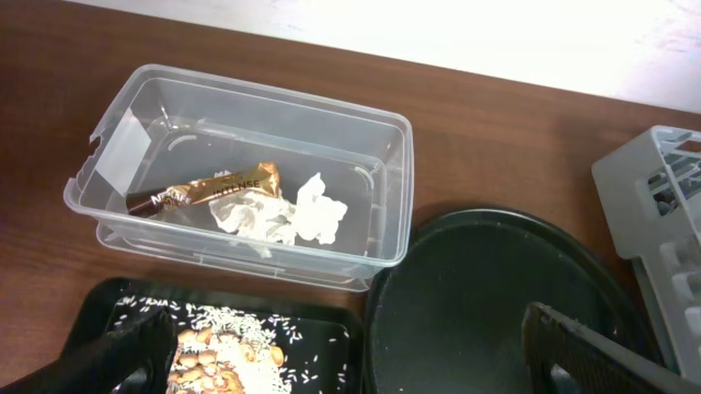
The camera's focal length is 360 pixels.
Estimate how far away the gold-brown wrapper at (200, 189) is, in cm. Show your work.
Physical size ≈ 16.4 cm
Opposite edges: (127, 201), (278, 178)
Apparent size = √((278 − 127)² + (201 − 178)²) = 153 px
Distance = focal length × physical size ÷ apparent size = 360 × 16.4 ÷ 153 = 38.6 cm
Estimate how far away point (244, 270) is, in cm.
40.5
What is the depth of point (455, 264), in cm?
45.4
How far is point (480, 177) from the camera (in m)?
0.530
